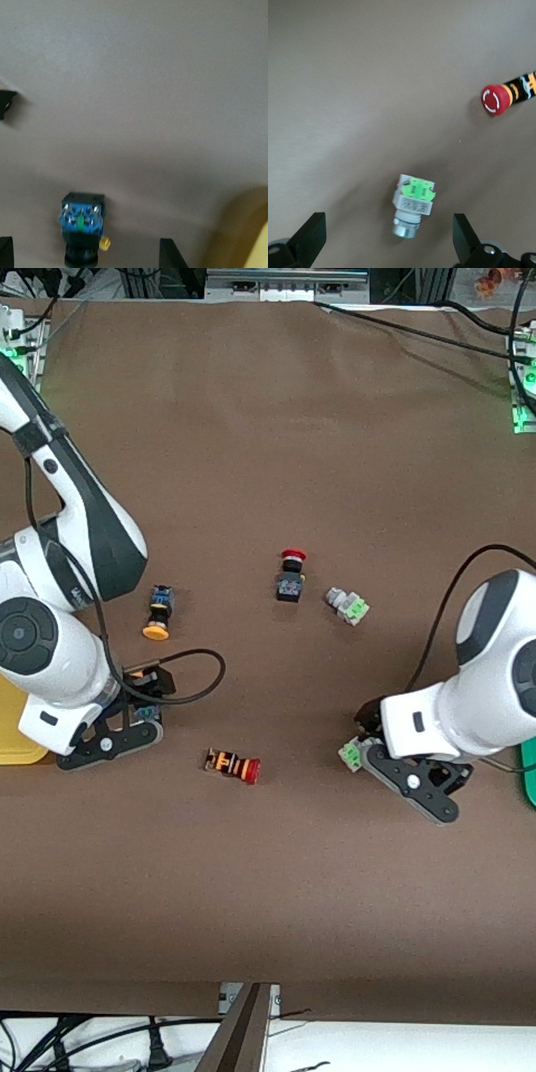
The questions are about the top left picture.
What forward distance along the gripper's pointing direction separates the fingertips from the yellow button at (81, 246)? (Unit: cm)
Estimated 3.5 cm.
